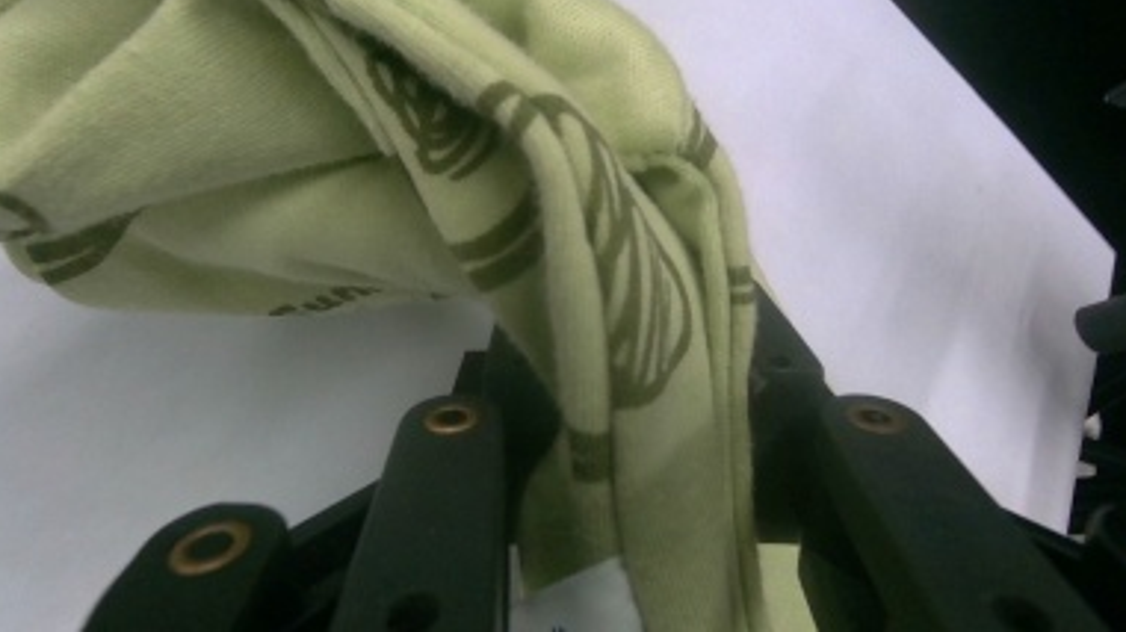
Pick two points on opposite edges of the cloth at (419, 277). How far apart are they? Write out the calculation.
Physical span ≈ 9.2 cm
Endpoints: (39, 277), (752, 277)
Span in the image = 752 − 39 = 713 px
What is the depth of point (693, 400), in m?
0.072
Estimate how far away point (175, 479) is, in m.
0.140
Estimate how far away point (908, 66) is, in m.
0.380
